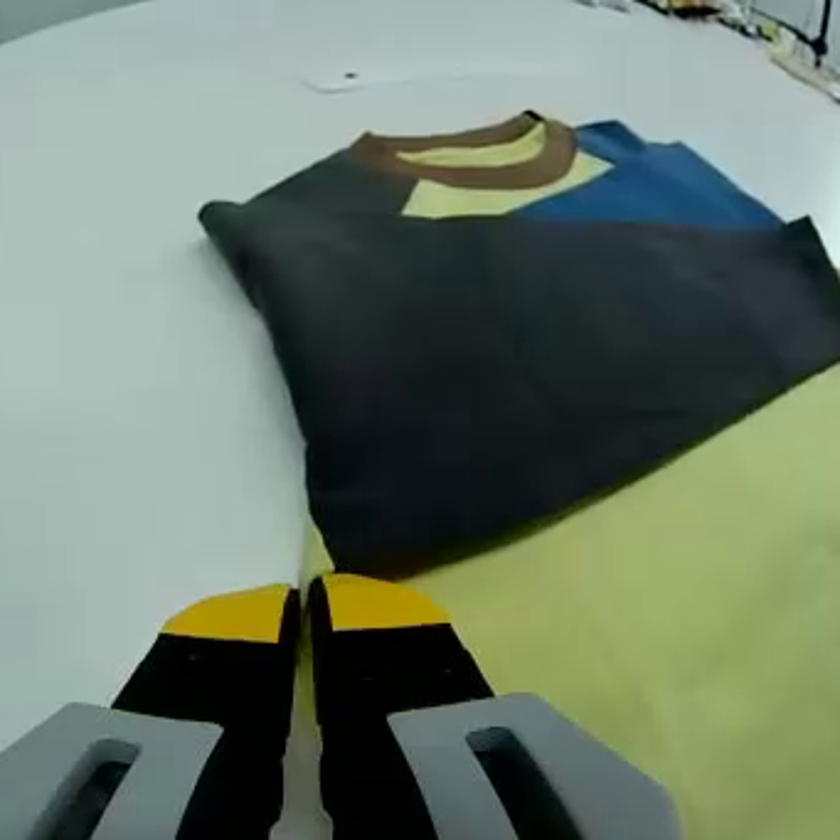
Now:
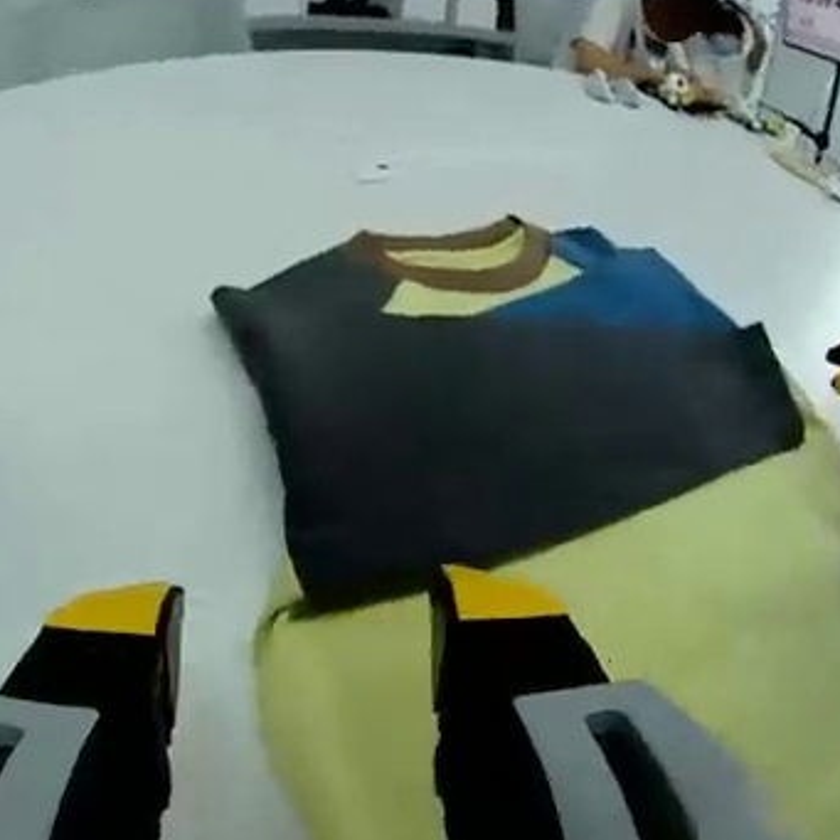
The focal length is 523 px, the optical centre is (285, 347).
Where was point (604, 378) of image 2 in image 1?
[654, 280]
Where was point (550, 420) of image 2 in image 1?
[603, 331]
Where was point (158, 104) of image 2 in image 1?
[122, 44]
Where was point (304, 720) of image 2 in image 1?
hidden
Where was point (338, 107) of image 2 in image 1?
[315, 23]
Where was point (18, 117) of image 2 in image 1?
out of view
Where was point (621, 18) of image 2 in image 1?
out of view
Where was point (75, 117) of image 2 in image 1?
[35, 70]
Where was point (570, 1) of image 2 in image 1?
out of view
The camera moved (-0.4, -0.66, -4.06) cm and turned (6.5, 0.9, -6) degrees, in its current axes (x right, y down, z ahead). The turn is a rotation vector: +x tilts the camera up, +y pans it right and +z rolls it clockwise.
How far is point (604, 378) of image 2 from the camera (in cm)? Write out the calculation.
In image 1: (654, 280)
Lens distortion: too large to triangulate
Depth ~ 22.4 cm
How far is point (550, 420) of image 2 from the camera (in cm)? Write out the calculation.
In image 1: (603, 331)
Lens distortion: too large to triangulate
Depth ~ 20.4 cm
